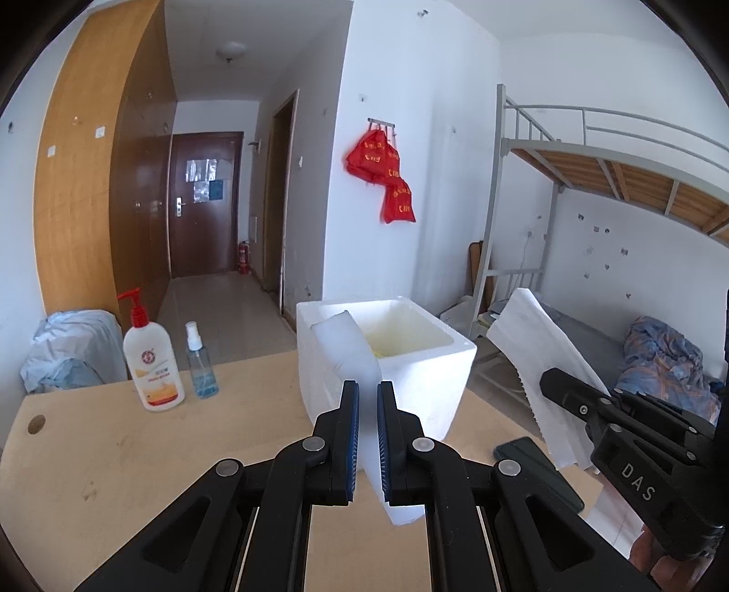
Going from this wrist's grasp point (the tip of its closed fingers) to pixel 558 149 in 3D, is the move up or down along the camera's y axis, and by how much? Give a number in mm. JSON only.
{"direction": "up", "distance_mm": 816}

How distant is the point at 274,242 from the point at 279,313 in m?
0.790

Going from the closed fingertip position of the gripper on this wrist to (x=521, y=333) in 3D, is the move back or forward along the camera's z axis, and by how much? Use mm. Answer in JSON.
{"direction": "forward", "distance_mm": 24}

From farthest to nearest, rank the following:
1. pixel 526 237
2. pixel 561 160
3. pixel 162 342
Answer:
1. pixel 526 237
2. pixel 561 160
3. pixel 162 342

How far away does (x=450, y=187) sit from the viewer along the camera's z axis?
6.232 feet

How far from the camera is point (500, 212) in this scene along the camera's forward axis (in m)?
2.154

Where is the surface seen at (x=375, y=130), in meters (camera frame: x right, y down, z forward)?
(0.051, -1.109, 1.391)

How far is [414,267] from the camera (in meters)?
2.017

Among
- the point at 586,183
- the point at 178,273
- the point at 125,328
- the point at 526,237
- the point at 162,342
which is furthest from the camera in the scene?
the point at 178,273

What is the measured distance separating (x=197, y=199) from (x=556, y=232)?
405.3cm

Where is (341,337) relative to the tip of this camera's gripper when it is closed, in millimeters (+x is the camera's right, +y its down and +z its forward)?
(-12, -25, 7)

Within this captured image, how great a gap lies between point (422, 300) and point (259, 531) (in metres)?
2.207

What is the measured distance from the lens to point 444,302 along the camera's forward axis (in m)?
2.344

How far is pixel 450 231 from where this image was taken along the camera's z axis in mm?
2067

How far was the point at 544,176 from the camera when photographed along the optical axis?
1.735m

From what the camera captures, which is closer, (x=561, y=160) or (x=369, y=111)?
(x=561, y=160)

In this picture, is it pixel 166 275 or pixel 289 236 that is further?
pixel 166 275

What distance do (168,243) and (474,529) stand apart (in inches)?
162.05

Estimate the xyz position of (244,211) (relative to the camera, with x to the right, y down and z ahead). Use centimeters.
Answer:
(-169.3, -146.5, 343.3)

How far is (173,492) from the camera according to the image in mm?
227

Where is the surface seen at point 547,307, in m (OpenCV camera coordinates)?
(1.298, -0.075, 1.713)

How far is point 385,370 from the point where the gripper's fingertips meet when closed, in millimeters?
125

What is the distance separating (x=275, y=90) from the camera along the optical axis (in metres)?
2.205

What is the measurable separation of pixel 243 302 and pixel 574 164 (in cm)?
297.1

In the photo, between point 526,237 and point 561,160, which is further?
point 526,237

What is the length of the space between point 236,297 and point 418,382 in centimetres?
290.9

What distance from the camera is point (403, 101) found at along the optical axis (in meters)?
1.416
